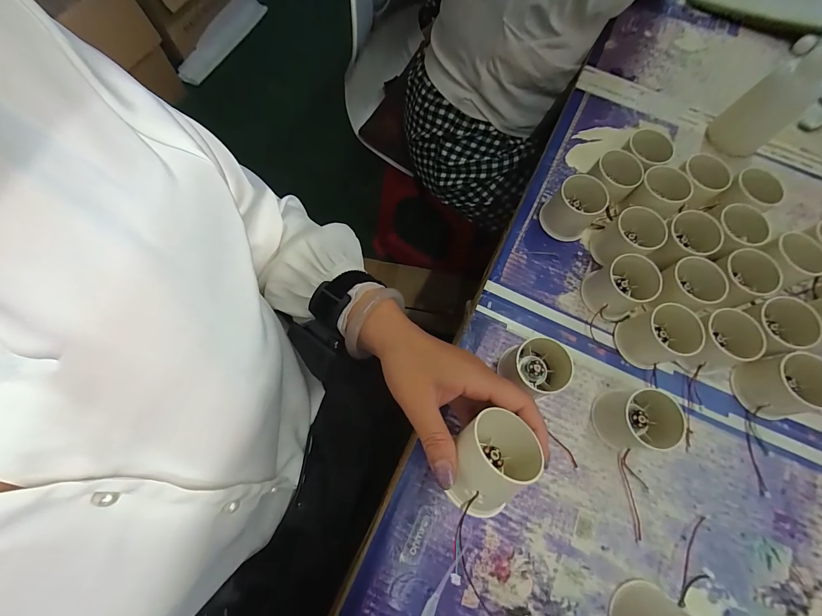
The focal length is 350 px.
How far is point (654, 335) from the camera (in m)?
0.317
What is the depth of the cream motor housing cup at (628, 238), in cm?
37.4
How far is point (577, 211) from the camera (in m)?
0.361
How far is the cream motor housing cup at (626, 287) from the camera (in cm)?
35.6
